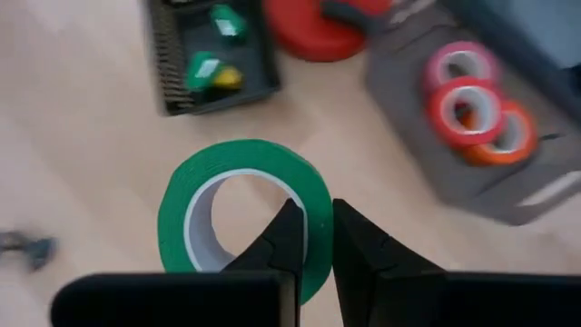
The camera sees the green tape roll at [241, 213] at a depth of 0.30 metres.
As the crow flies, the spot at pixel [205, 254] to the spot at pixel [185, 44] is 0.29 metres.
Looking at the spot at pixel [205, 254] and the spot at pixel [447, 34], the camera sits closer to the spot at pixel [205, 254].
